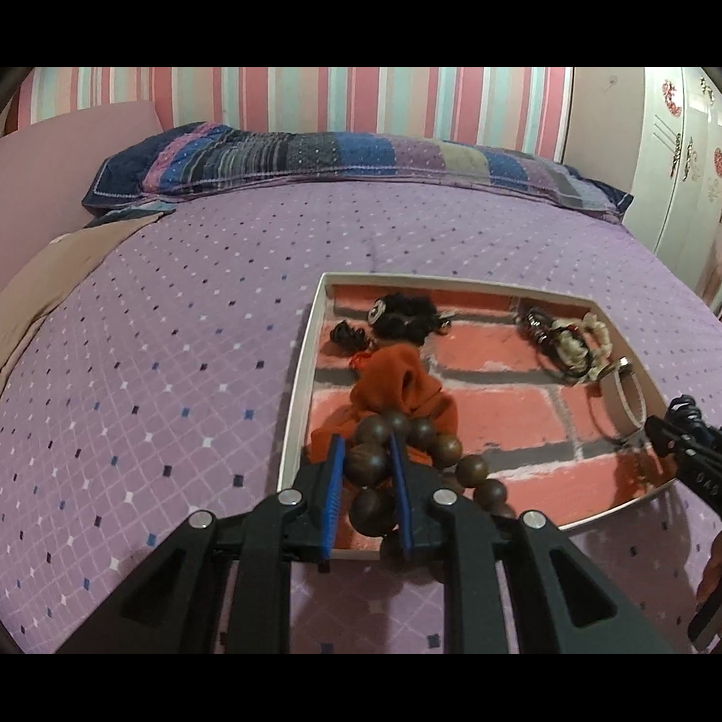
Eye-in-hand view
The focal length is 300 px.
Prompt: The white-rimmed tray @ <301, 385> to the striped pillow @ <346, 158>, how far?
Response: ~32.8 inches

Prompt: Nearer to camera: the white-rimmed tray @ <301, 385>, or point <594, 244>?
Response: the white-rimmed tray @ <301, 385>

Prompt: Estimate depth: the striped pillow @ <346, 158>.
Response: ~29.3 inches

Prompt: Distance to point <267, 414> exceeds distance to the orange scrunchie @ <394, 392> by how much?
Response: ~1.8 inches

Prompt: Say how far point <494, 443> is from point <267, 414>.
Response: ~6.4 inches

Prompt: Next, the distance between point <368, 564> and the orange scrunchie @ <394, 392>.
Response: ~3.8 inches

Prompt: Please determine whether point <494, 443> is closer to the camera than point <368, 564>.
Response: nope

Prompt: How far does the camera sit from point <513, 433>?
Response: ~7.6 inches

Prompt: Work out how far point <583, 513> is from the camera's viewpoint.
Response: ~5.6 inches

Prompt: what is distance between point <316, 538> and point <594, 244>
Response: ~35.3 inches

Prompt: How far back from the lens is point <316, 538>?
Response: ~2.5 inches

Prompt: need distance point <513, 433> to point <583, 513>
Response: ~3.3 inches

